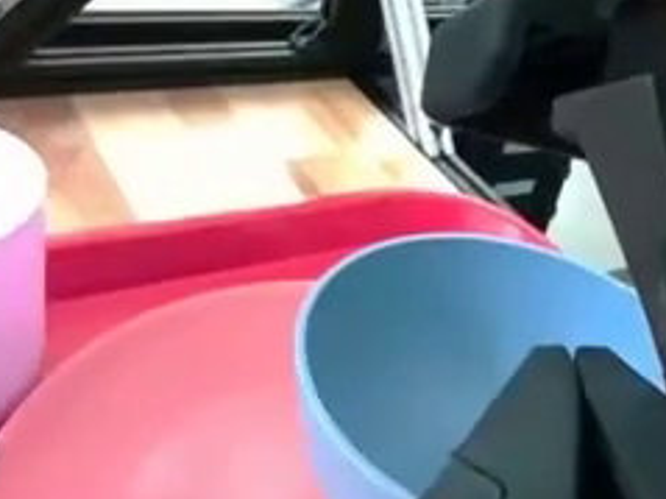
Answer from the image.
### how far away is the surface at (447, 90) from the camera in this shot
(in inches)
7.0

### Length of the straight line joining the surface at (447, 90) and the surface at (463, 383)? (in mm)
200

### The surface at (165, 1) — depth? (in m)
0.672

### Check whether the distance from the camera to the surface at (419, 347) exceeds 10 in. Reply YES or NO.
YES.

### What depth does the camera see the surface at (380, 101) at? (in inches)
24.2

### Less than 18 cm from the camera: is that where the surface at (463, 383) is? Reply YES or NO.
NO.

